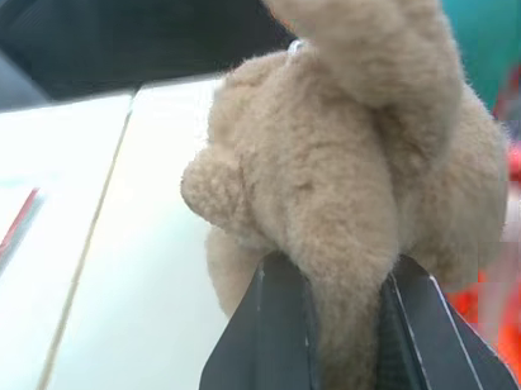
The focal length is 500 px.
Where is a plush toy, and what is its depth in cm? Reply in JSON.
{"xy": [351, 171], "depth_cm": 7.6}
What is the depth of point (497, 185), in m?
0.10
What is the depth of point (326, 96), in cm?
7.9
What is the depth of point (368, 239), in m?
0.07
